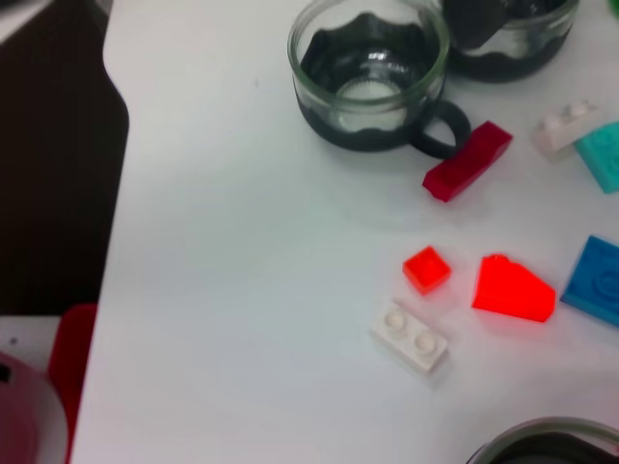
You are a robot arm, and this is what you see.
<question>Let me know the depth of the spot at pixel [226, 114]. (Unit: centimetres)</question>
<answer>32.5 centimetres</answer>
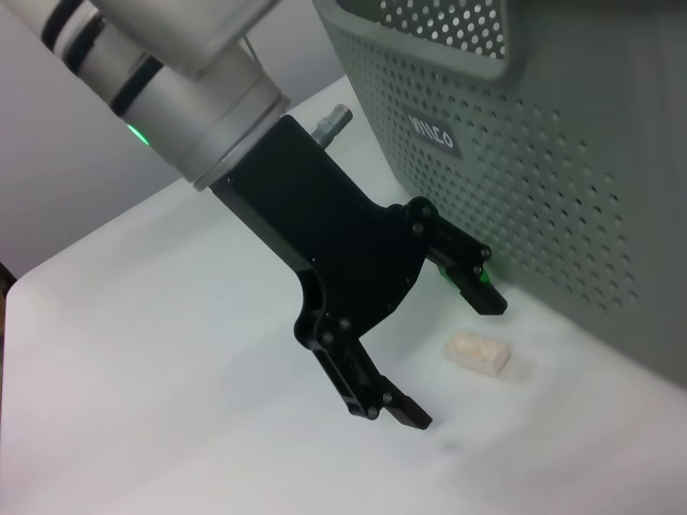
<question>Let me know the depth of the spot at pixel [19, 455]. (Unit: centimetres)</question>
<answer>45.6 centimetres</answer>
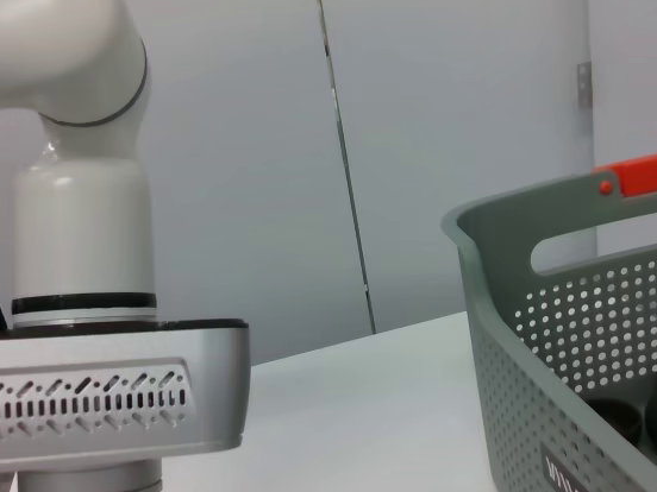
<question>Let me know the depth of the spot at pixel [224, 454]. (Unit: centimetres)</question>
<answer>58.5 centimetres</answer>
